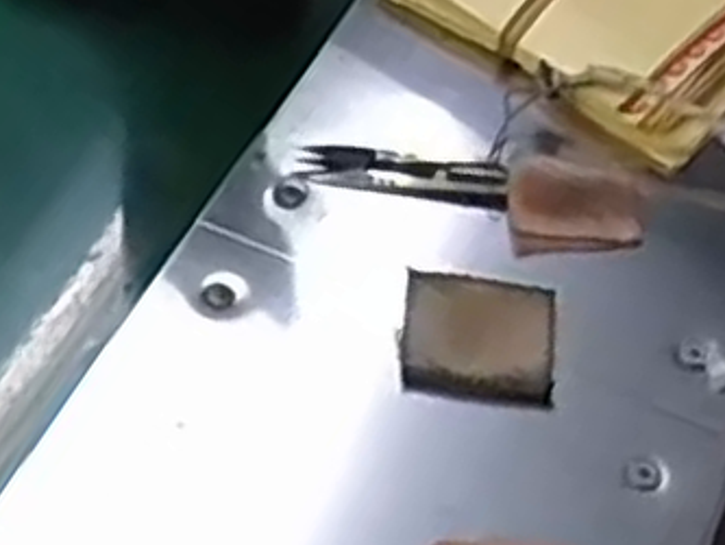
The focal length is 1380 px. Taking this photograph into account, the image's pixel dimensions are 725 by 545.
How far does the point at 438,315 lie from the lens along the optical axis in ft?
1.844

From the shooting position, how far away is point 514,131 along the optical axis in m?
0.630

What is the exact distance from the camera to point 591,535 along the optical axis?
535 mm

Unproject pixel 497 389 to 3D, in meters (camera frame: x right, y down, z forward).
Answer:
(0.053, 0.046, 0.552)

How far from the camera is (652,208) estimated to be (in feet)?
2.168

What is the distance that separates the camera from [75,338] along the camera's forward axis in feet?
1.943

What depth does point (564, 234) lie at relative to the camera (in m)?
0.595

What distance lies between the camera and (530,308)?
0.570 meters

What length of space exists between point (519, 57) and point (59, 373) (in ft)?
0.840

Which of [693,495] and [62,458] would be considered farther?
[62,458]

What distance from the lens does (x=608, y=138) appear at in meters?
0.639

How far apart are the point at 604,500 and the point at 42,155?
0.306 meters

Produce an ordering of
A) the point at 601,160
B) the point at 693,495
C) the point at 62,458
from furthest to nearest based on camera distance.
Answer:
the point at 62,458
the point at 601,160
the point at 693,495

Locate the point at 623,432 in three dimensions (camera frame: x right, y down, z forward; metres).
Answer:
(0.101, 0.062, 0.541)

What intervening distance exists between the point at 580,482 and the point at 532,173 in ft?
0.463

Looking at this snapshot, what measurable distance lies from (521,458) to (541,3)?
0.241 metres

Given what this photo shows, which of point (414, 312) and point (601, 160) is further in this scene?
point (601, 160)

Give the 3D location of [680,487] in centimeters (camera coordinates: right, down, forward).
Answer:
(12.0, 8.1, 53.1)

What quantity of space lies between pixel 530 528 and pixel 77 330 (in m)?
0.209

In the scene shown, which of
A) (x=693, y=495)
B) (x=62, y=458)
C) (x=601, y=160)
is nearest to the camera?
(x=693, y=495)

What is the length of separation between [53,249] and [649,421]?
270 mm

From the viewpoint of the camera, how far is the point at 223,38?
2.248 ft
